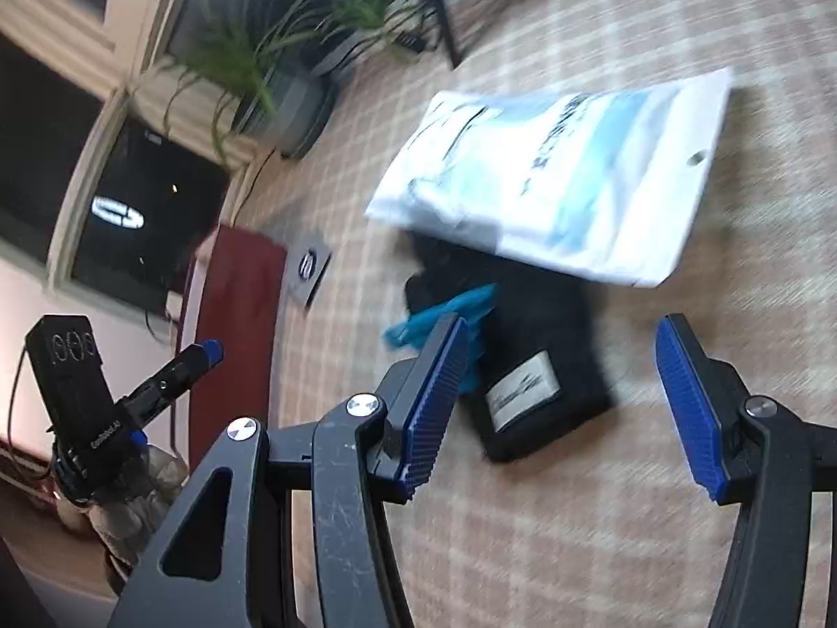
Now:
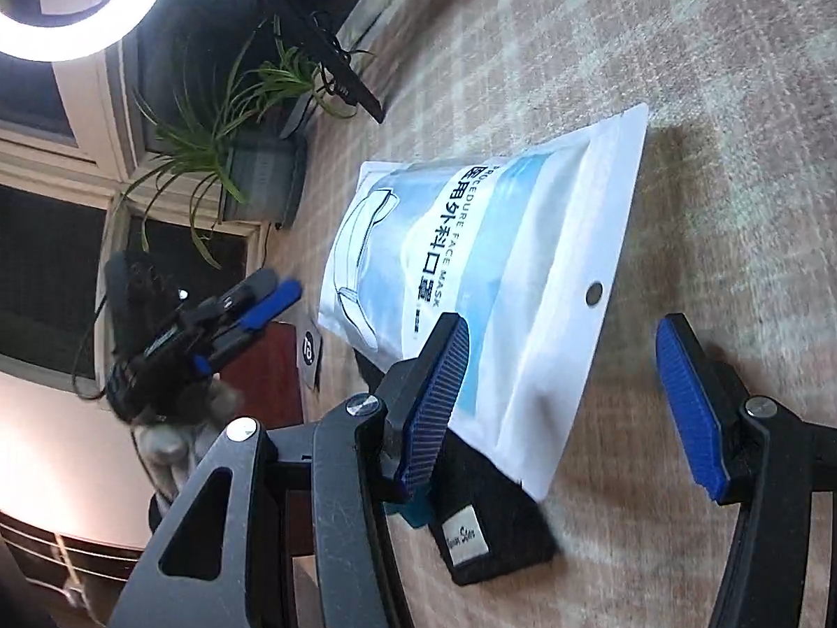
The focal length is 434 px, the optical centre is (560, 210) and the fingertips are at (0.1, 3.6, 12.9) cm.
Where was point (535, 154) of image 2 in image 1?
[637, 92]
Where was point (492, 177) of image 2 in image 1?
[604, 99]
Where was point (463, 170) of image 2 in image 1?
[570, 95]
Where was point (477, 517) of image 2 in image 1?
[550, 357]
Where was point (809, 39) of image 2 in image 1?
[826, 53]
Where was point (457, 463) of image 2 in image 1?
[522, 322]
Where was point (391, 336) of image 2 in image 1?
[481, 211]
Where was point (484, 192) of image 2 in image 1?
[597, 107]
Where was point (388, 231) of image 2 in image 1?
[487, 132]
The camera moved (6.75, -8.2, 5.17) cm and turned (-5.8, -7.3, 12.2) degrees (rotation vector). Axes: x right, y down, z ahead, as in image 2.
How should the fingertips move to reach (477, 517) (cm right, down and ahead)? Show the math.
In image 1: (550, 357)
Lens distortion: too large to triangulate
Estimated depth ≈ 14.8 cm
Right of the camera ≈ -3.5 cm
Down from the camera ≈ 13.0 cm
From the fingertips = (right, down, depth) - fingertips = (-3.5, 13.0, 14.8) - (0.1, 3.6, 12.9) = (-3.6, 9.4, 1.9) cm
Is that point where the fingertips would close? no
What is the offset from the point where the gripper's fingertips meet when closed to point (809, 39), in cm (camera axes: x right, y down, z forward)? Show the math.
In image 1: (826, 53)
Lens distortion: too large to triangulate
Estimated depth ≈ 11.3 cm
Right of the camera ≈ 7.9 cm
Down from the camera ≈ -5.4 cm
From the fingertips = (right, down, depth) - fingertips = (7.9, -5.4, 11.3) - (0.1, 3.6, 12.9) = (7.8, -9.0, -1.6) cm
Is that point where the fingertips would close? no
